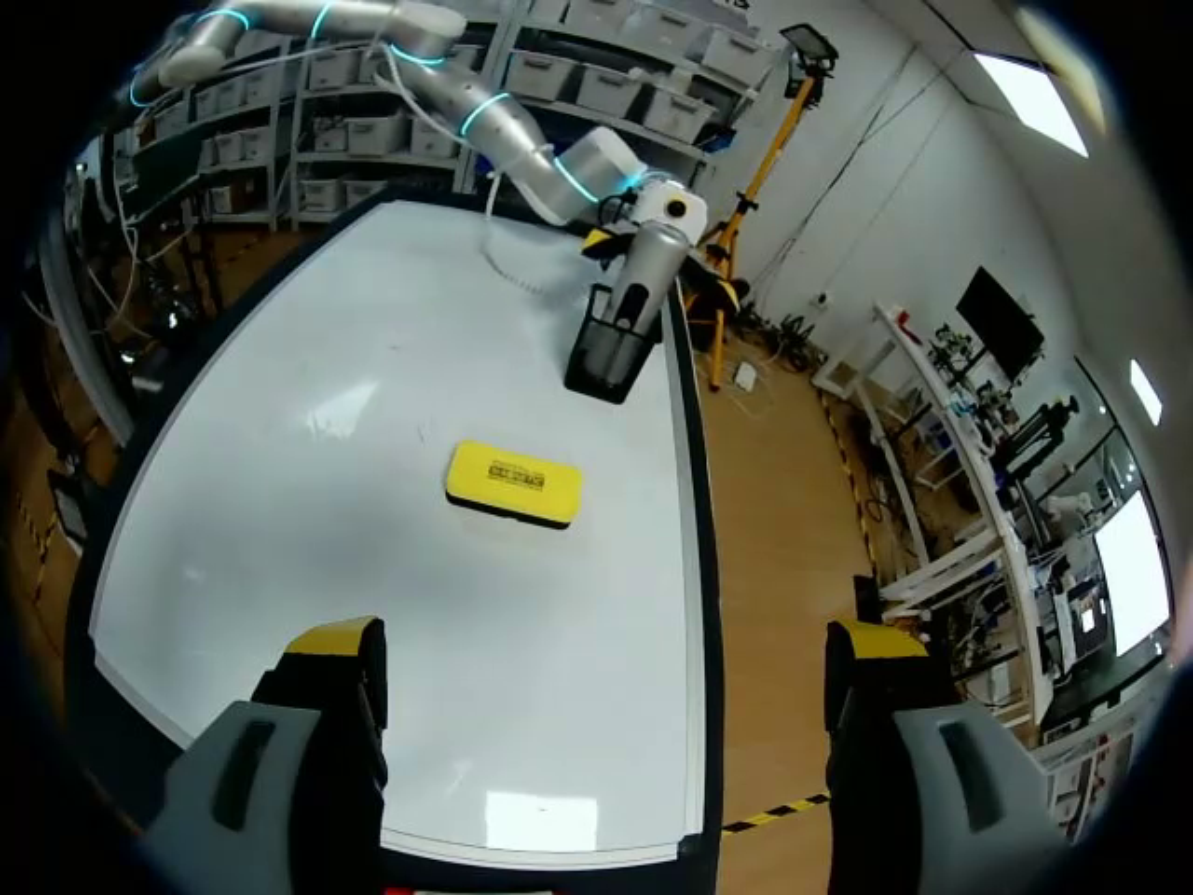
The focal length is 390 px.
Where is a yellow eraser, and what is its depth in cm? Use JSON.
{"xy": [491, 480], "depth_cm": 30.4}
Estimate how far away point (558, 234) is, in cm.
67.1
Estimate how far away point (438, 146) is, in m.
1.383
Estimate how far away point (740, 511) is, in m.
1.489
